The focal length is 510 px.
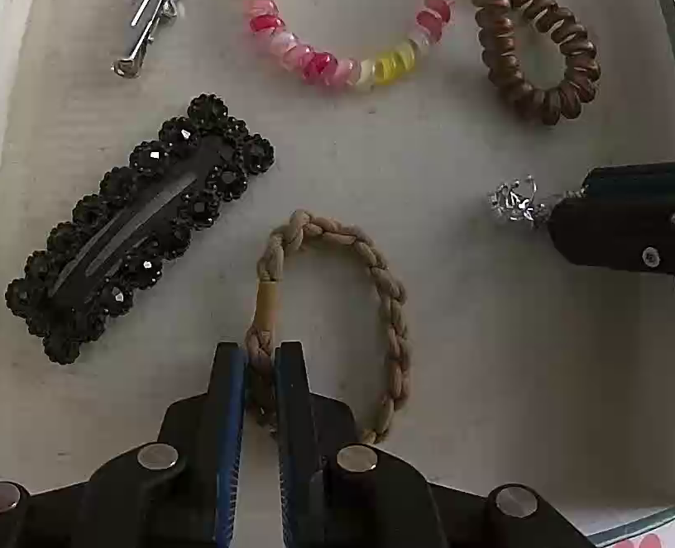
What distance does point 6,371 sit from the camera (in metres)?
0.118

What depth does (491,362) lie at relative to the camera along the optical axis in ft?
0.451

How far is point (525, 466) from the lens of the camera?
0.139m

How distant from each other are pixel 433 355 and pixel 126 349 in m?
0.081

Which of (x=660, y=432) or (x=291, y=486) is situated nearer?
(x=291, y=486)

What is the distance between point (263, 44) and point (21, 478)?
5.58 inches

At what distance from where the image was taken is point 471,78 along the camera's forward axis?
0.457 feet

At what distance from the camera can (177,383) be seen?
12.5 centimetres

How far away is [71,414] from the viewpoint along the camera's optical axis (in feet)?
0.396

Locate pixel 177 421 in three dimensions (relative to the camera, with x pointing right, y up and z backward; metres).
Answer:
(-0.031, -0.030, -0.095)

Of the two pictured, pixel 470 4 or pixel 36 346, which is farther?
pixel 470 4

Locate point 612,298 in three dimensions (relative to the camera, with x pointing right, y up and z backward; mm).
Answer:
(87, -9, -144)

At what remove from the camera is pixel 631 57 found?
0.142m

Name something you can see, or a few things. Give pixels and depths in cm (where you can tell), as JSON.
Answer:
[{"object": "beige braided hair tie", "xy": [381, 289]}, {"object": "shallow white box", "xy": [26, 74], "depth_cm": 12.2}, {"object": "silver jewelry", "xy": [518, 204], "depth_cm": 13.7}, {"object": "brown spiral tie", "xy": [529, 34]}, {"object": "black beaded clip", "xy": [140, 231], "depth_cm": 12.0}]

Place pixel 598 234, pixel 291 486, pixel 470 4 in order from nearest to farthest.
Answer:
pixel 291 486, pixel 598 234, pixel 470 4

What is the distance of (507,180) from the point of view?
0.140 metres

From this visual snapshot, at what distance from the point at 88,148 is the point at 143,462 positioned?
0.292 ft
